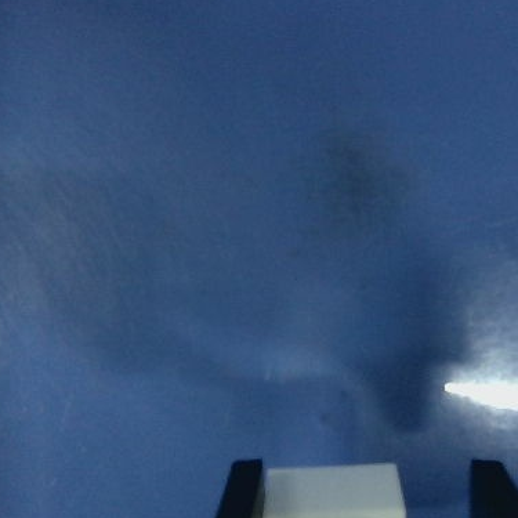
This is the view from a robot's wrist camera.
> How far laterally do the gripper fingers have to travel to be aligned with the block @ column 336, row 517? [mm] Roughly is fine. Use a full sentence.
The side-to-side move that centers the gripper on the block @ column 336, row 517 is 9 millimeters left.
